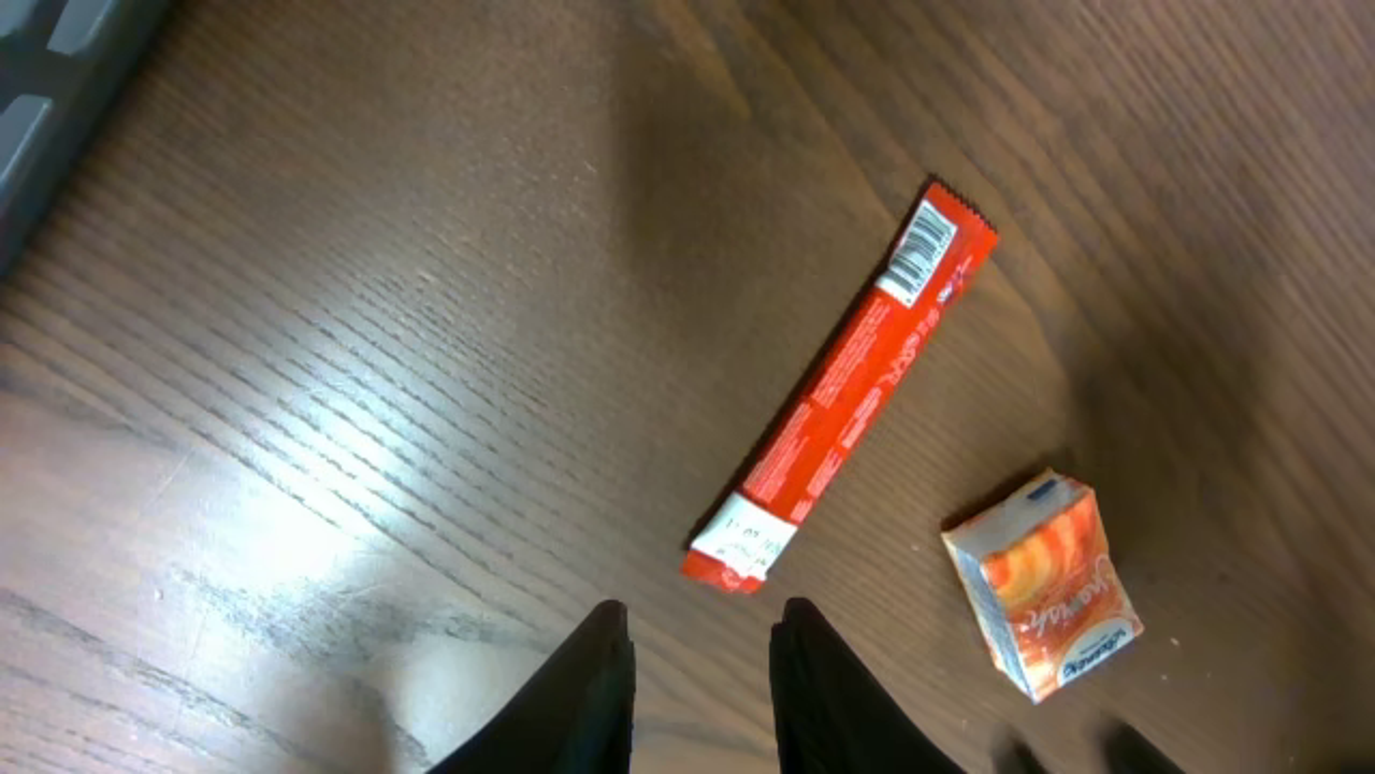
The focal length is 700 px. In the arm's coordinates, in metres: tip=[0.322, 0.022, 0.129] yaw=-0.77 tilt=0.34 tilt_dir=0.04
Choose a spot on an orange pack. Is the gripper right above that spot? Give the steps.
Orange pack: at (1028, 549)
Spot straight below the gripper: (588, 402)
Gap right in the image ≈ 0.145 m
Gap up in the image ≈ -0.050 m
Image right, in the arm's axes = (cos(yaw), sin(yaw)) = (cos(-0.77), sin(-0.77)) = (0.718, -0.696)
Image up, in the arm's axes = (-sin(yaw), cos(yaw)) = (0.696, 0.718)
Move = gap right * image right + gap up * image up = 0.145 * (0.718, -0.696) + (-0.050) * (0.696, 0.718) = (0.069, -0.137) m
Goal = tip + move = (0.322, 0.022) + (0.069, -0.137) = (0.391, -0.115) m
Distance to move = sqrt(0.069^2 + (-0.137)^2) = 0.153 m
Lined up (within 0.02 m)? 0.153 >= 0.02, so no
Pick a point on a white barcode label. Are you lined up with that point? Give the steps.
White barcode label: at (929, 237)
Spot straight below the gripper: (588, 402)
Gap right in the image ≈ 0.111 m
Gap up in the image ≈ 0.053 m
Image right, in the arm's axes = (cos(yaw), sin(yaw)) = (cos(-0.77), sin(-0.77)) = (0.718, -0.696)
Image up, in the arm's axes = (-sin(yaw), cos(yaw)) = (0.696, 0.718)
Move = gap right * image right + gap up * image up = 0.111 * (0.718, -0.696) + 0.053 * (0.696, 0.718) = (0.117, -0.039) m
Goal = tip + move = (0.322, 0.022) + (0.117, -0.039) = (0.439, -0.017) m
Distance to move = sqrt(0.117^2 + (-0.039)^2) = 0.123 m
Lined up (within 0.02 m)? 0.123 >= 0.02, so no
